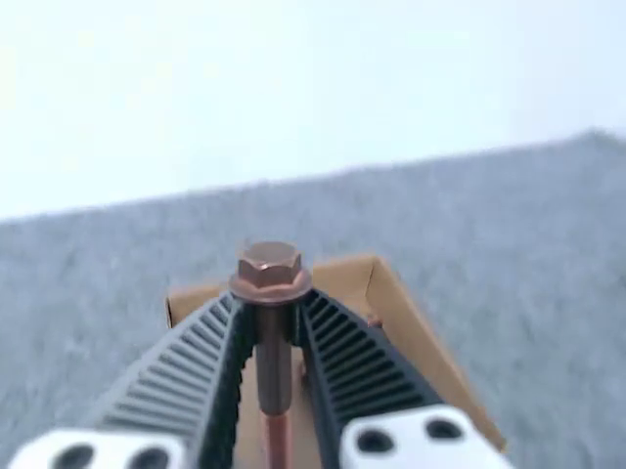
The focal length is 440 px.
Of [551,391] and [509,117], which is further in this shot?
[509,117]

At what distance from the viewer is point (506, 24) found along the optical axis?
0.434 m

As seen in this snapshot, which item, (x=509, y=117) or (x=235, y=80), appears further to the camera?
(x=509, y=117)

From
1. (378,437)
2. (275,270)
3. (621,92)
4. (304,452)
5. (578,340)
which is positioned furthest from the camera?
(621,92)

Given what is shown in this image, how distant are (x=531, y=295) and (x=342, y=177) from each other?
21.2 cm

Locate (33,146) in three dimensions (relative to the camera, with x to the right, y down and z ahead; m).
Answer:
(-0.207, -0.068, 0.329)

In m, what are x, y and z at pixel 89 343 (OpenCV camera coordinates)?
(-0.145, 0.069, 0.288)

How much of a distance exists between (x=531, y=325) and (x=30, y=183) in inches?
16.07

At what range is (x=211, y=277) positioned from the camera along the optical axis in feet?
1.121

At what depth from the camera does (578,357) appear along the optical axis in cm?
33.0

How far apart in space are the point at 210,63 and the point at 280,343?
0.936 feet

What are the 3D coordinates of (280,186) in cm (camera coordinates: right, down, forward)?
(-3.2, -5.1, 44.1)

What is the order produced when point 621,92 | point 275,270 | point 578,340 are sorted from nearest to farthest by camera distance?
point 275,270 → point 578,340 → point 621,92

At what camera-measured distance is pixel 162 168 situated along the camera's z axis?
38.5 centimetres

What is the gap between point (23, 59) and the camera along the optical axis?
289 millimetres

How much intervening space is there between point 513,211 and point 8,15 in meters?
0.453

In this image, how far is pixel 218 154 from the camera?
1.306ft

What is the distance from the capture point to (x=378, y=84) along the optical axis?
16.49 inches

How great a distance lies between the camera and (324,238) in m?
0.391

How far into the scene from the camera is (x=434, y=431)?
7.5cm

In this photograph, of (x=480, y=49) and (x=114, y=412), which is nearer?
(x=114, y=412)

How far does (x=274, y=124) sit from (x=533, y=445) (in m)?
0.316

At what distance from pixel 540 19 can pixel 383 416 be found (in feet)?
1.629
